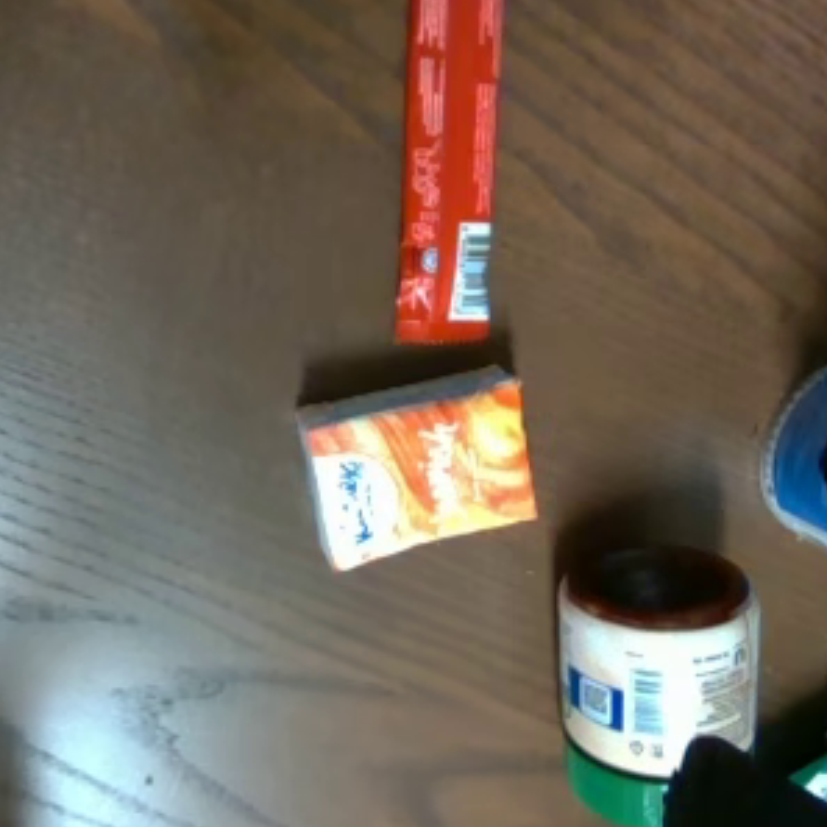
Q1. What's the distance between the green lid at x=619, y=797 and the orange packet at x=416, y=449? [cm]
A1. 14.8 cm

Q2. how wide would u say the orange packet is
[cm]
A2. 7.1 cm

Q3. How far does the camera sit from the green lid? [cm]
A3. 32.1 cm

Q4. What's the range from the camera to the orange packet? [cm]
A4. 29.3 cm

